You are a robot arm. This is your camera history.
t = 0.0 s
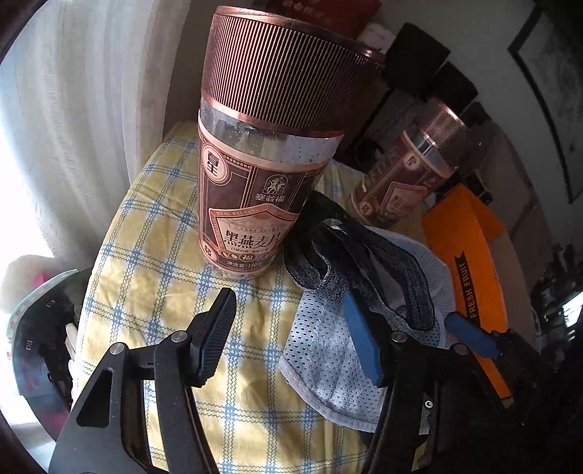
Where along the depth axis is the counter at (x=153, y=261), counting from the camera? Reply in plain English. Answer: Approximately 0.144 meters.
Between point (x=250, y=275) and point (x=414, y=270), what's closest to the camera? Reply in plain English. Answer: Going with point (x=414, y=270).
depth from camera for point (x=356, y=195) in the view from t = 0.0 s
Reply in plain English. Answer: Depth: 0.239 meters.
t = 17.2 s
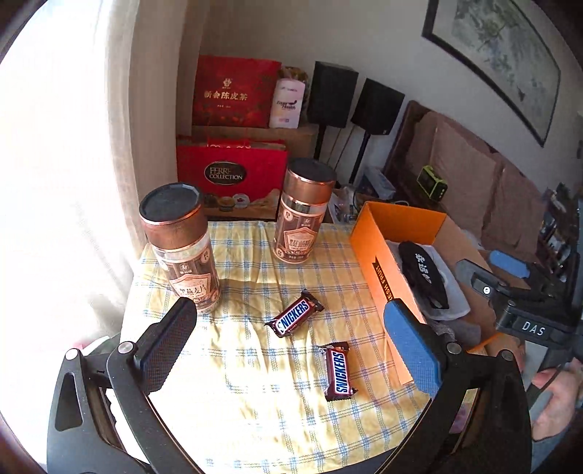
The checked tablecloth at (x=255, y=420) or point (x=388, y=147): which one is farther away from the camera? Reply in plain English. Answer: I'd go with point (x=388, y=147).
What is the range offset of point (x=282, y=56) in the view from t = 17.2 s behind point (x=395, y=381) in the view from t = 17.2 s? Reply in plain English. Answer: My estimate is 0.468 meters.
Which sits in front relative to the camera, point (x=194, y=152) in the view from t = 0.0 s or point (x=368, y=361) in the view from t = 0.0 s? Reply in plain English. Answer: Point (x=368, y=361) in the view from t = 0.0 s, I think.
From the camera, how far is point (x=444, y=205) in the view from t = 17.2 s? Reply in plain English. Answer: About 0.826 meters.
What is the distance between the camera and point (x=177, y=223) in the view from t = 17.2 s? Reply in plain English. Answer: Estimated at 0.171 meters.
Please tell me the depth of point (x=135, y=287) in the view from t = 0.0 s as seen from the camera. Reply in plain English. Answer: The camera is 0.130 meters from point (x=135, y=287) in the view from t = 0.0 s.
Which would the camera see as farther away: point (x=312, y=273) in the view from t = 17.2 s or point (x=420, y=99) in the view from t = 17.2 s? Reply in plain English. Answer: It would be point (x=420, y=99) in the view from t = 17.2 s.
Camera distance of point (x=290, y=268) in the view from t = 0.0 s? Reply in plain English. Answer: Maybe 0.151 meters.
